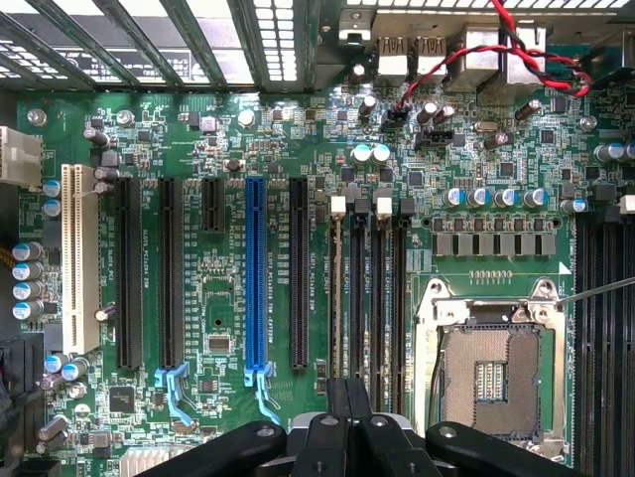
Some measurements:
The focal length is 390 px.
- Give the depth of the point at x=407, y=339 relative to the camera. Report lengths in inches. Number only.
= 7.7
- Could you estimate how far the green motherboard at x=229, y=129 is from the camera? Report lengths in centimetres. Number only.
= 19.3
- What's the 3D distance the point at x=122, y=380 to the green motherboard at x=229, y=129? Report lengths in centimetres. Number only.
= 13.5
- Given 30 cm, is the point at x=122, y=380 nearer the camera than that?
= Yep.
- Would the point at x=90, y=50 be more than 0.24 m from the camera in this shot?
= Nope.
